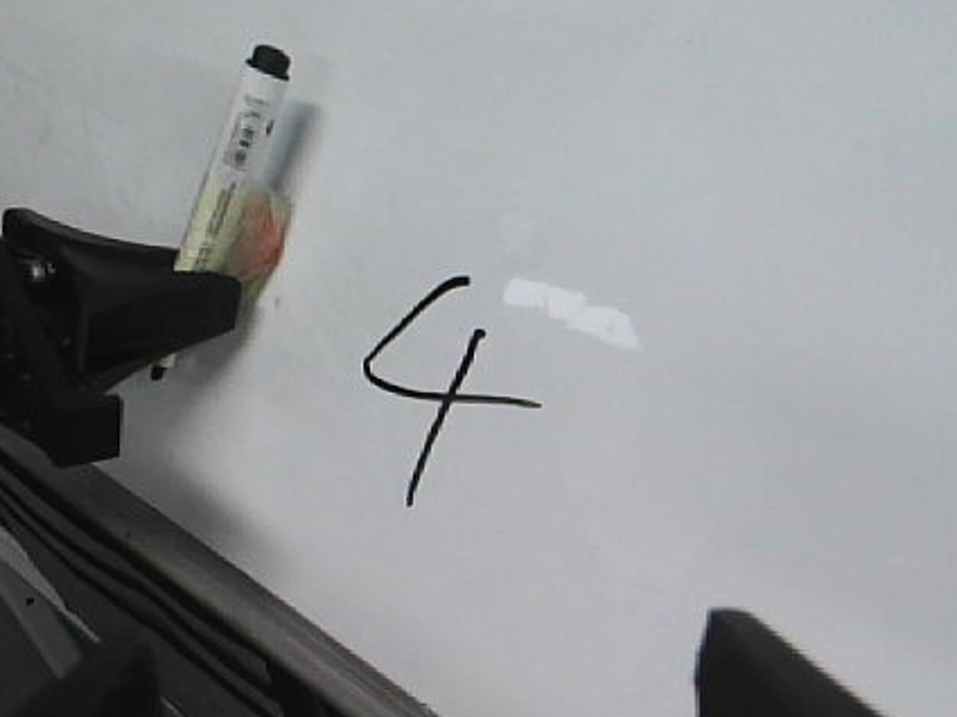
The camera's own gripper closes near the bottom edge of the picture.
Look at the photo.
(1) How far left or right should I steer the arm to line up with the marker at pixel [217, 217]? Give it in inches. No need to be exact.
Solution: 3in left
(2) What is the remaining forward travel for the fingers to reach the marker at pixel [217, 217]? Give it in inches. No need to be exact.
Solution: 11in
